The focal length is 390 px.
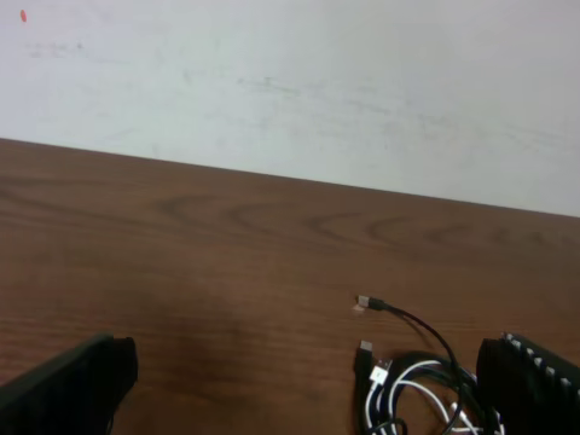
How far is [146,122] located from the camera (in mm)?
543

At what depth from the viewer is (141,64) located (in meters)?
0.49

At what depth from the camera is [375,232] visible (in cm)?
57.5

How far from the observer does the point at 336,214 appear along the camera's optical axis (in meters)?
0.58

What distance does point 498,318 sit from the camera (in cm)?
50.6

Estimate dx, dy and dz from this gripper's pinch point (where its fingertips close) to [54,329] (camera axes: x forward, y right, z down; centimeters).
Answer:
(27.0, -21.7, 6.8)

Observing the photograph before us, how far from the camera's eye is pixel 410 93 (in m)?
0.55

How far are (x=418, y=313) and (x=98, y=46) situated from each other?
1.650 feet

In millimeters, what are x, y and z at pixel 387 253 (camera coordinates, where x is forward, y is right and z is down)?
(550, 138, 50)

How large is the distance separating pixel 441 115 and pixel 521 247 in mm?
267

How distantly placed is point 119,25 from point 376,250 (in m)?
0.42

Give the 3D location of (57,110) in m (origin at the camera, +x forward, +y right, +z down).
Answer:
(0.520, -0.300, -0.139)

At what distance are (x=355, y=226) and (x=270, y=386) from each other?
0.28 m

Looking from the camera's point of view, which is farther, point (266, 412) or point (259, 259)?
point (259, 259)

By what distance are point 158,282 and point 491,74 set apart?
52.3 cm

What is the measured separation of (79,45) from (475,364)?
595mm

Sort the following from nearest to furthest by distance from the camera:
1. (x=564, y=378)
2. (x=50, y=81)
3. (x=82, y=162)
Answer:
(x=564, y=378)
(x=50, y=81)
(x=82, y=162)

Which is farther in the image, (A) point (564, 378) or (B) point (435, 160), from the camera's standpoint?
(B) point (435, 160)

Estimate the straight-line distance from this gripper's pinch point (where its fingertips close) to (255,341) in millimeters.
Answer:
323

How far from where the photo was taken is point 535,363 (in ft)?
0.25

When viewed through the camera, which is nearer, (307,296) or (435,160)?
(307,296)

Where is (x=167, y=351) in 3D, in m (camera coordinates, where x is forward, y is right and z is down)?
(0.373, -0.114, 0.125)

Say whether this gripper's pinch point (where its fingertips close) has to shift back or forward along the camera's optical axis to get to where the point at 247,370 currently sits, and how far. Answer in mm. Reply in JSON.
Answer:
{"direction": "forward", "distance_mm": 282}

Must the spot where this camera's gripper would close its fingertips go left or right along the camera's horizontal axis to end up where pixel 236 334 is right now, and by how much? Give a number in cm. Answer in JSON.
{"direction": "left", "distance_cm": 5.8}

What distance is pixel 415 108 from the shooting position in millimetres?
569

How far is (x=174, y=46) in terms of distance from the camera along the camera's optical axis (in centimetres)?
48.2

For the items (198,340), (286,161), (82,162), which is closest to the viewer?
(198,340)
